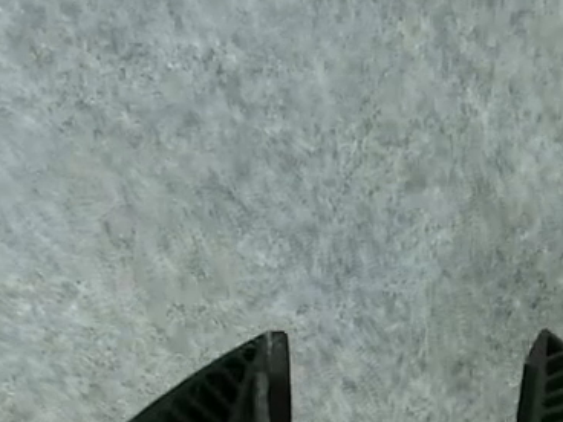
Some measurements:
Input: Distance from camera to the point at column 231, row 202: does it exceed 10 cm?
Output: yes
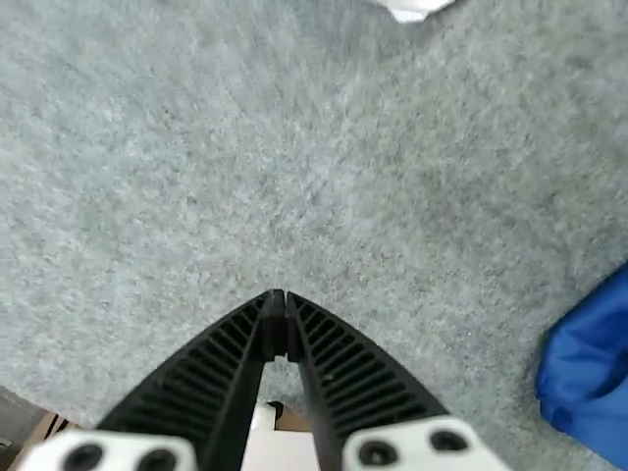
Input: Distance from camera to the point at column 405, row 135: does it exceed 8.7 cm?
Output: yes
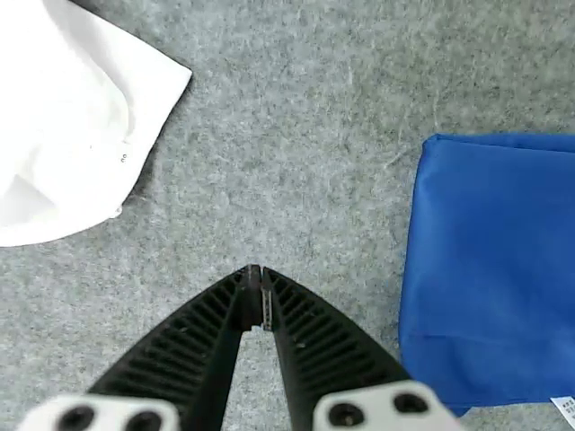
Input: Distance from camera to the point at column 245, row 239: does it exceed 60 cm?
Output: no
